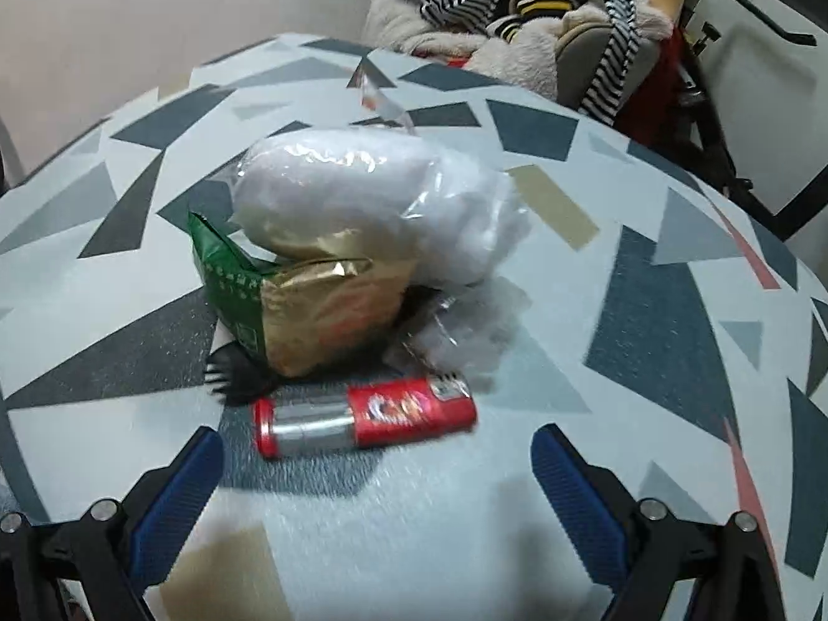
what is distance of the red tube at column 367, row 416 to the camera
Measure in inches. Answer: Roughly 5.4 in from the viewpoint.
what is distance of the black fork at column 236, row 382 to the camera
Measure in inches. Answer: Roughly 6.0 in from the viewpoint.
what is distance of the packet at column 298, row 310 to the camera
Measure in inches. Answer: Roughly 5.1 in from the viewpoint.
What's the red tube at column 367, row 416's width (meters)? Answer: Around 0.024 m across.
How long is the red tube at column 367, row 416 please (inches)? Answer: My estimate is 3.3 in.
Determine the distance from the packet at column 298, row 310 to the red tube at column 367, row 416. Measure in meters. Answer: Roughly 0.046 m in a straight line.
